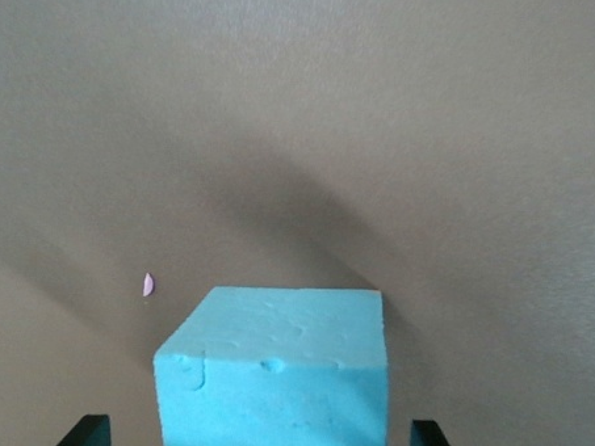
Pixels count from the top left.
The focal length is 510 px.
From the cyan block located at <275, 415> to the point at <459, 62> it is 117 millimeters.
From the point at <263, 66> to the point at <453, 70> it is 60 millimeters.
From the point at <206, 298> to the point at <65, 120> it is 81 millimeters.
